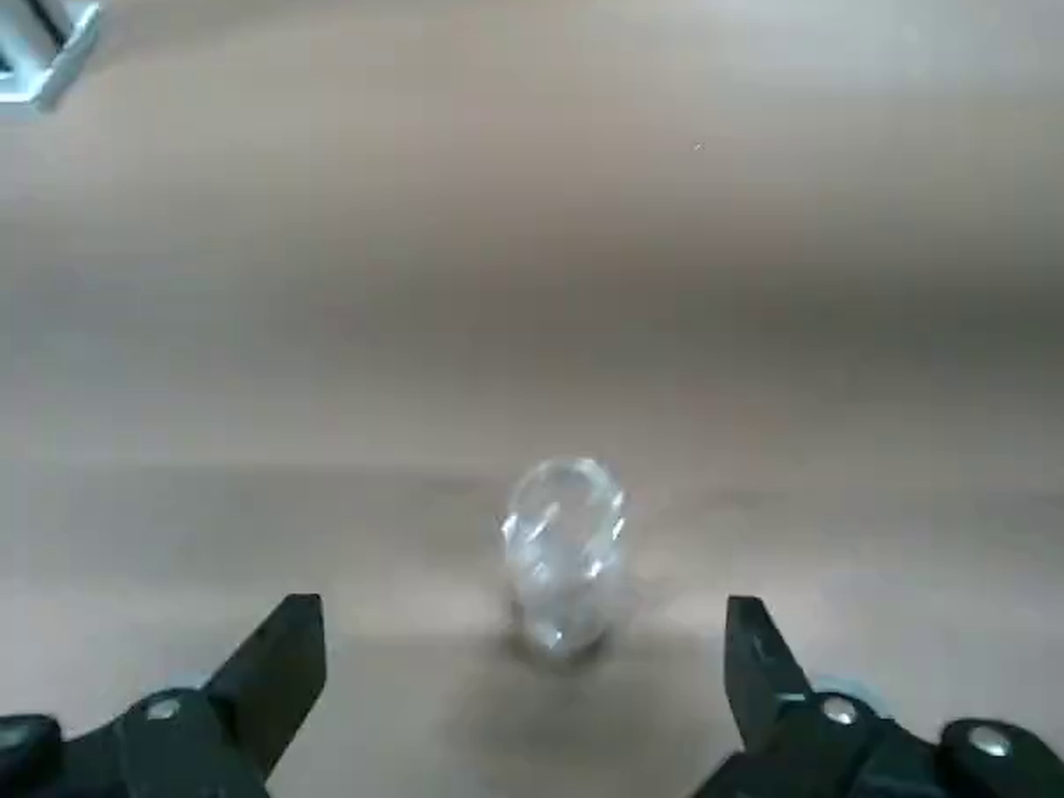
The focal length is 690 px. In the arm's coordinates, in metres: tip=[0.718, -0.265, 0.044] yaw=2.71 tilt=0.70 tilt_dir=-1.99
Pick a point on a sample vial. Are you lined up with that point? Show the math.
Sample vial: at (564, 555)
Spot straight below the gripper: (541, 646)
Gap right in the picture ≈ 0.006 m
Gap up in the picture ≈ 0.026 m
Picture right, in the arm's axes = (cos(yaw), sin(yaw)) = (cos(2.71), sin(2.71)) = (-0.908, 0.418)
Picture up, in the arm's axes = (-sin(yaw), cos(yaw)) = (-0.418, -0.908)
Move = gap right × picture right + gap up × picture up = 0.006 × (-0.908, 0.418) + 0.026 × (-0.418, -0.908) = (-0.016, -0.021) m
Goal = tip + move = (0.718, -0.265) + (-0.016, -0.021) = (0.702, -0.286) m
Length of the move = √((-0.016)² + (-0.021)²) = 0.026 m
Lined up (within 0.02 m)? 0.026 ≥ 0.02, so no
